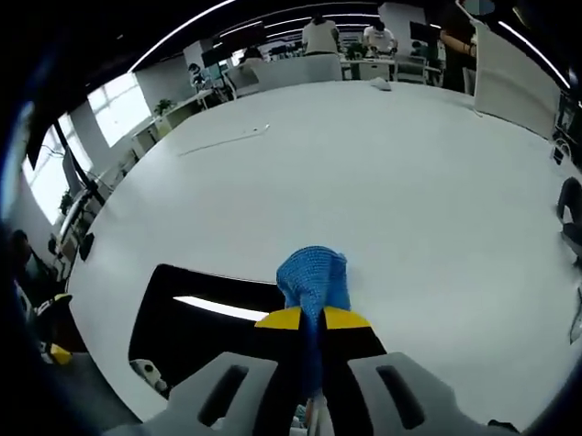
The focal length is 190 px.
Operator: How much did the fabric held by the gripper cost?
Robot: Can't tell from the photo.
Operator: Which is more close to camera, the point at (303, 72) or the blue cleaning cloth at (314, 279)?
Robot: the blue cleaning cloth at (314, 279)
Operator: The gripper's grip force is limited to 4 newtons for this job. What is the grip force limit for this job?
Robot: The grip force limit is 4 newtons.
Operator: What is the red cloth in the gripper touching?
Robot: The cloth is blue, not red.
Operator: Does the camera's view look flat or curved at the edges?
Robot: The view is curved and dark at the edges, like a fisheye lens.
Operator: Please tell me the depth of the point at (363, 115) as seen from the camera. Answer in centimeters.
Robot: 38.0cm
